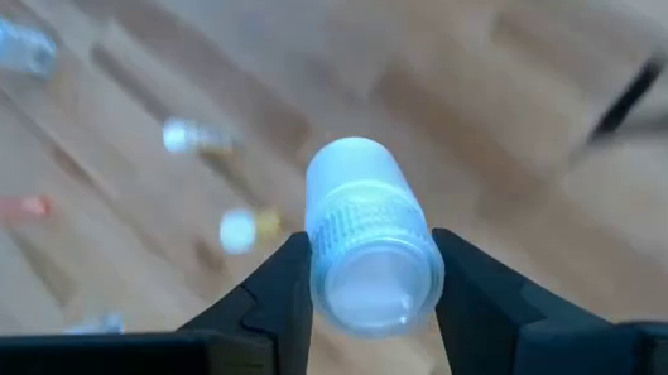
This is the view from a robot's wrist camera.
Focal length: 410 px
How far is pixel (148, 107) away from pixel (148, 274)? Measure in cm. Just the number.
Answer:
15.5
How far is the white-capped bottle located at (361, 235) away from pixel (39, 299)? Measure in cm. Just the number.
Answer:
45.1
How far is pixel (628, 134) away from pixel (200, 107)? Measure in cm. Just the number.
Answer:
34.0
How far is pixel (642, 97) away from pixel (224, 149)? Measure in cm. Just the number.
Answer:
32.5
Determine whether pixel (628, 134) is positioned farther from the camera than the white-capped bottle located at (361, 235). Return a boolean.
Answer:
true
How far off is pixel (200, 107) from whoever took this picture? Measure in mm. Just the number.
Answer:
366
